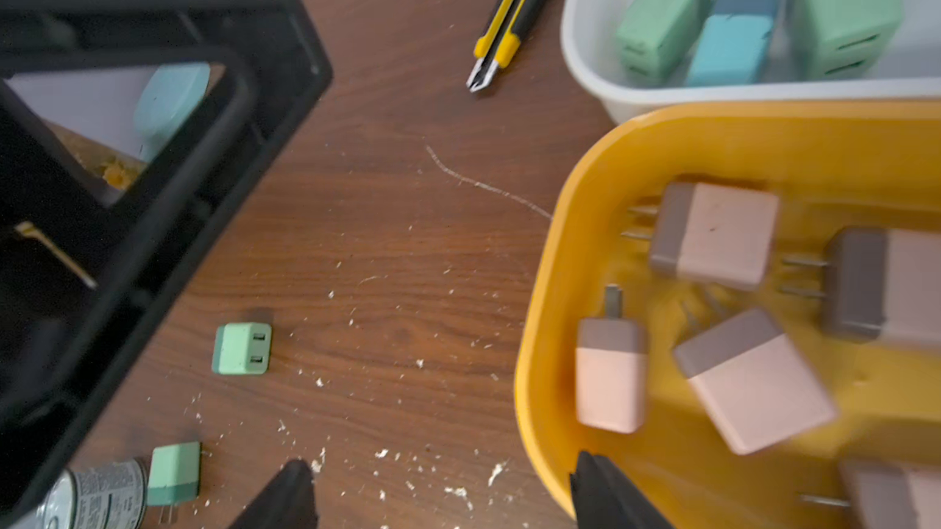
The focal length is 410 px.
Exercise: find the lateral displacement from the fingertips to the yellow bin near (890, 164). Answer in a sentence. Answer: To be in line with the yellow bin, the fingertips should slide 175 millimeters to the right.
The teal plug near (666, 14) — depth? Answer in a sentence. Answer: From the viewpoint of this photo, the teal plug near (666, 14) is 212 millimeters away.
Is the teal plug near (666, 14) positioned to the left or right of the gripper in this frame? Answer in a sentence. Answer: Aligning the TCP with the teal plug near (666, 14) requires a shift to the right.
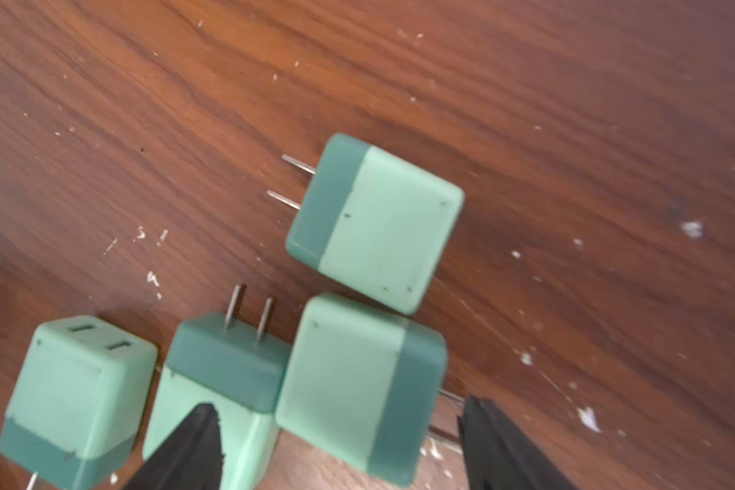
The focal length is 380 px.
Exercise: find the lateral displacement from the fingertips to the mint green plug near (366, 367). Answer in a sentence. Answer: To be in line with the mint green plug near (366, 367), the fingertips should slide 11 millimeters to the right.
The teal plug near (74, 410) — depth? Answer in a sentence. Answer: From the viewpoint of this photo, the teal plug near (74, 410) is 135 millimeters away.
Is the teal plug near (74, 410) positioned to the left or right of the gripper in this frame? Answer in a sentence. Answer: Aligning the TCP with the teal plug near (74, 410) requires a shift to the left.
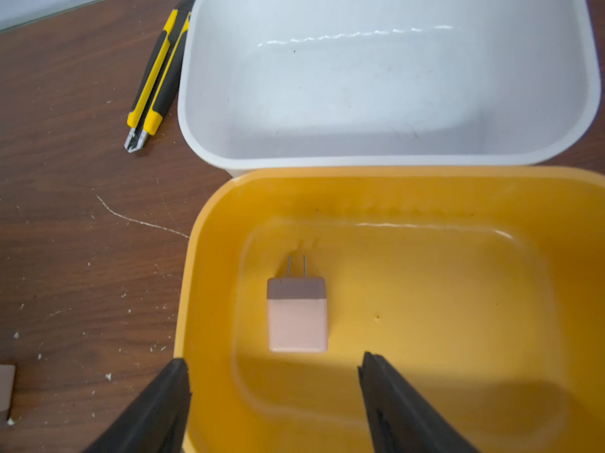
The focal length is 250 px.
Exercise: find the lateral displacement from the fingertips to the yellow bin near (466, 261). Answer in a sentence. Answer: To be in line with the yellow bin, the fingertips should slide 145 millimeters to the right.
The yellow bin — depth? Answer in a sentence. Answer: From the viewpoint of this photo, the yellow bin is 188 millimeters away.
